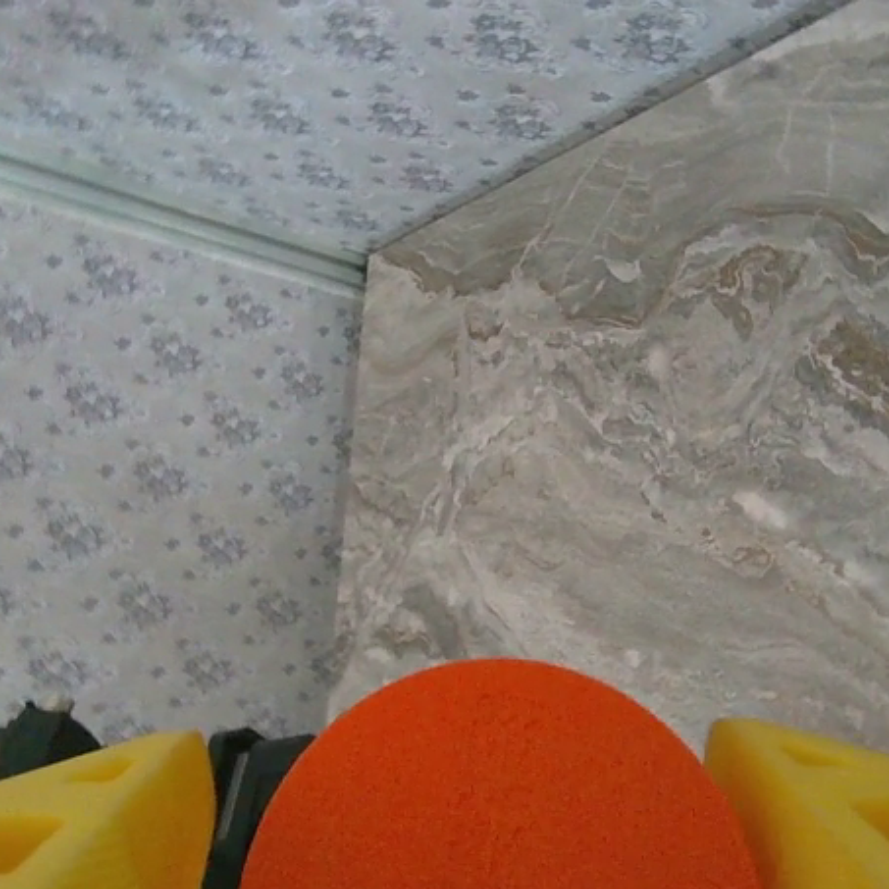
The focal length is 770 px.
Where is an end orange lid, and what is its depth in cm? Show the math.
Pixel: (491, 799)
Opposite edges: (271, 800), (725, 800)
Span in the image = 725 - 271 = 454 px
Actual span ≈ 4.6 cm
Distance from the camera = focal length × actual span / span in the image = 770 × 4.6 / 454 = 7.8 cm
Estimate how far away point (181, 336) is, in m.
0.717
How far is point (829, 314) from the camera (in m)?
0.367
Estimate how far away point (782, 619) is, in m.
0.367
